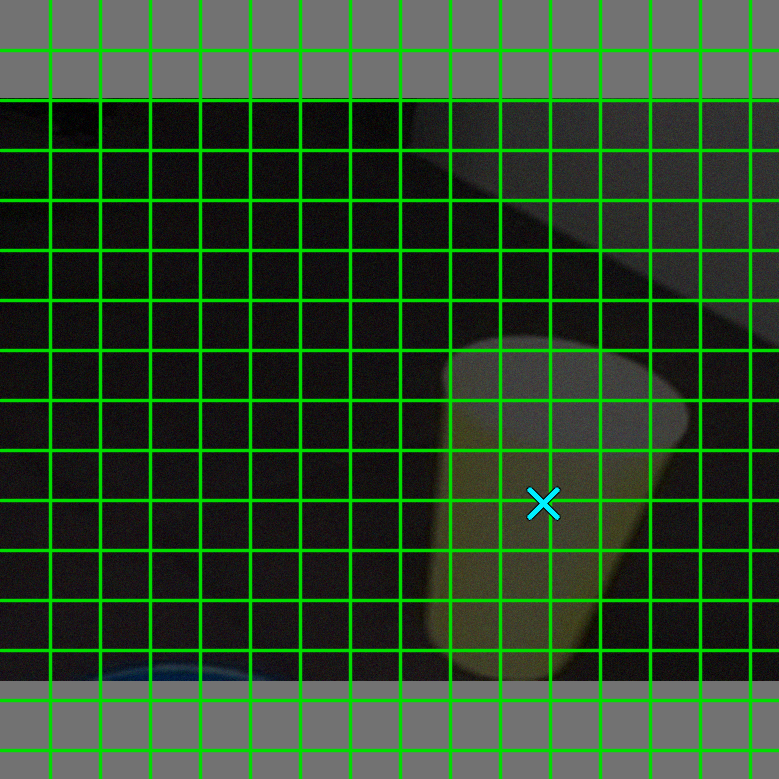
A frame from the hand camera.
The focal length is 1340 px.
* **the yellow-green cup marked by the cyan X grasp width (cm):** 5.6
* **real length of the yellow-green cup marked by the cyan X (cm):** 9.6
